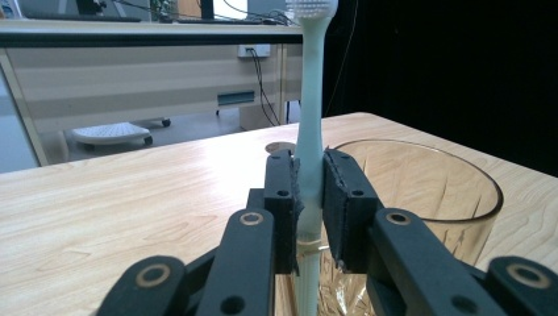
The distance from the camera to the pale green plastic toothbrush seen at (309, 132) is 0.101 metres.
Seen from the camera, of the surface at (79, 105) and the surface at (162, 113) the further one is the surface at (162, 113).
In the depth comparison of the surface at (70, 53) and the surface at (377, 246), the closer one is the surface at (377, 246).
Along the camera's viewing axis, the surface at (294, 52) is 1.548 metres out.
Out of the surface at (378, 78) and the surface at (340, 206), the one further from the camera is the surface at (378, 78).
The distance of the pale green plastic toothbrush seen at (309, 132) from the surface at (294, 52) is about 1.555 metres.
